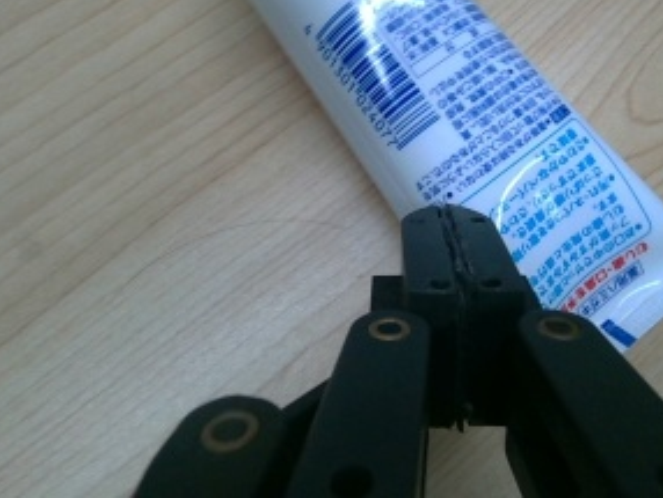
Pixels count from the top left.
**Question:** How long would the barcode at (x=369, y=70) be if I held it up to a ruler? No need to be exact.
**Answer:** Roughly 3 cm.

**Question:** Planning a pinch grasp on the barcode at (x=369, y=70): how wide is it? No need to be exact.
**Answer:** Something like 1 cm.

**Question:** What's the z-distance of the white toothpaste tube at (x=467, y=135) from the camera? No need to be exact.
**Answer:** About 11 cm.

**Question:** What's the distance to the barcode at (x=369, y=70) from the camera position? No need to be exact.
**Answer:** That's 11 cm.

